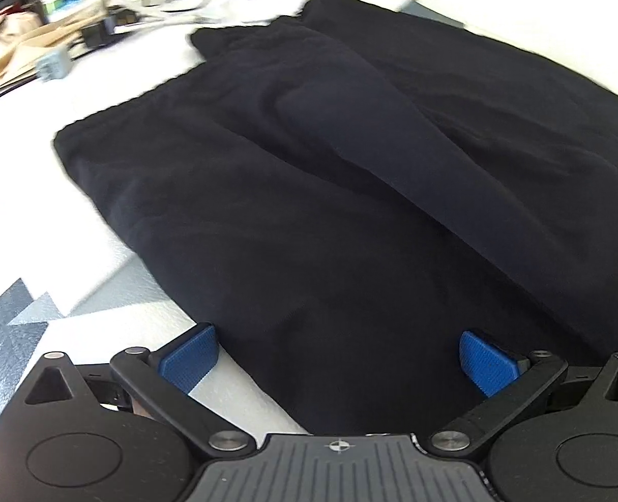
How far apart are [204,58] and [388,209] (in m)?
0.25

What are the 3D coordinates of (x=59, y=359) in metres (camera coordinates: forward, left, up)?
(0.084, 0.069, -0.030)

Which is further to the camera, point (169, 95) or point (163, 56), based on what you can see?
point (163, 56)

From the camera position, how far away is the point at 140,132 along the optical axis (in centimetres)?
25.4

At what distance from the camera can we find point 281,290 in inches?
6.65

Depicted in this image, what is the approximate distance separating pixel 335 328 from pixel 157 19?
43.7 centimetres

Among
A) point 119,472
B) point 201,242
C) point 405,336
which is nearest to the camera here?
point 119,472

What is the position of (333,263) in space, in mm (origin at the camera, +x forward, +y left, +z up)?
(180, -12, -6)

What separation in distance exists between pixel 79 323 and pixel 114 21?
0.35m

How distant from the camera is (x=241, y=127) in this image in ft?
0.83

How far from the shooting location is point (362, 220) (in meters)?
0.20

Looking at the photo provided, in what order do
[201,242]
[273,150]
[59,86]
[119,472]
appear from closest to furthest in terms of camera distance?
1. [119,472]
2. [201,242]
3. [273,150]
4. [59,86]

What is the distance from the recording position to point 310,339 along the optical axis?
0.15 meters

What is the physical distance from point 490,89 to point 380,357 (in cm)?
27.6

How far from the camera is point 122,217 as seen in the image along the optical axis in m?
0.20

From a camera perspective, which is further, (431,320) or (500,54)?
(500,54)

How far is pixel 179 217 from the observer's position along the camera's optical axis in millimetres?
200

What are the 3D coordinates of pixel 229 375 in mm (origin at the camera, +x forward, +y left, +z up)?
(154, 35, -53)

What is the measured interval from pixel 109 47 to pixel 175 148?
0.800 ft

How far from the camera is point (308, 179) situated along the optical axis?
22.0 cm

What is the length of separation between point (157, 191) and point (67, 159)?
9.7 centimetres

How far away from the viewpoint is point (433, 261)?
7.08 inches
